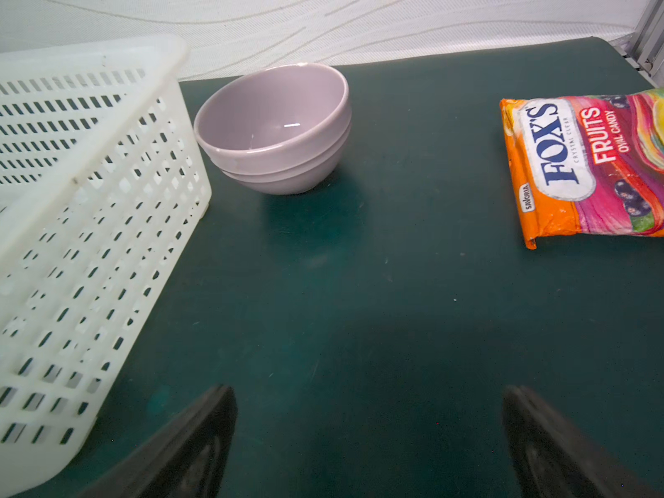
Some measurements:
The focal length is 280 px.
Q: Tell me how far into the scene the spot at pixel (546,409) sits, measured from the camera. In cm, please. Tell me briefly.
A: Close to 7.4cm.
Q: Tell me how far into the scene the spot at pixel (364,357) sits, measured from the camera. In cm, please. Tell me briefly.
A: Close to 16.6cm.
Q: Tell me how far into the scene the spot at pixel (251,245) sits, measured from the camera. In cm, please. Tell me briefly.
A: Close to 23.3cm.
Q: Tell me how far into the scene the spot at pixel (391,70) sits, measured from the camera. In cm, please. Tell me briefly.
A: Close to 35.7cm.
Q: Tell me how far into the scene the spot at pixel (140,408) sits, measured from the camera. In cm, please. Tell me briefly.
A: Close to 17.9cm.
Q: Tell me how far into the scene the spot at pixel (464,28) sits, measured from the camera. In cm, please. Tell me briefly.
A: Close to 33.8cm.
